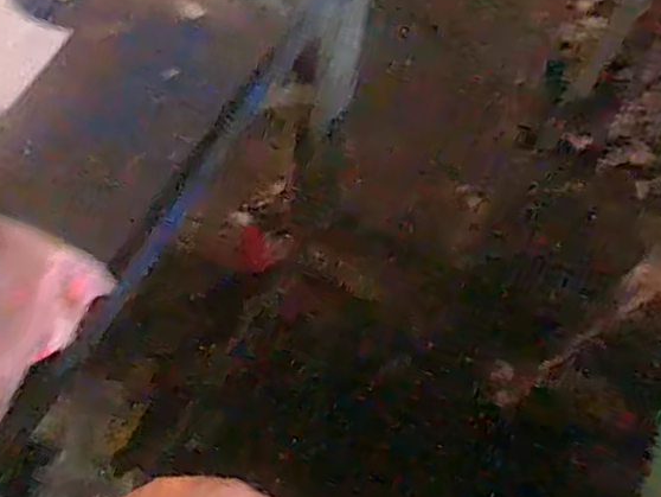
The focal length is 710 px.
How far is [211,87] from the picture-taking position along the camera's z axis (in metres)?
0.77

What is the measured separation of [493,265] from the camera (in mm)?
1559

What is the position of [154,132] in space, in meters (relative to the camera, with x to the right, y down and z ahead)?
(-0.189, -0.121, 0.728)

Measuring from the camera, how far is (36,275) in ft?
2.02

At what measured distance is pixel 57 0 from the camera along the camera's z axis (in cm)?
81.3

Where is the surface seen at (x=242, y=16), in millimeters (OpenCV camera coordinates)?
(-106, -262, 809)

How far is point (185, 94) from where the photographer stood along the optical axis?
0.75 m

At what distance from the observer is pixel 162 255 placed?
0.72 metres

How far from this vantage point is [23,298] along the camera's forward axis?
61.0 centimetres

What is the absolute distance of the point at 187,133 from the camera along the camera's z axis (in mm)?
730

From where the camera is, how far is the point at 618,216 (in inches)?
72.68
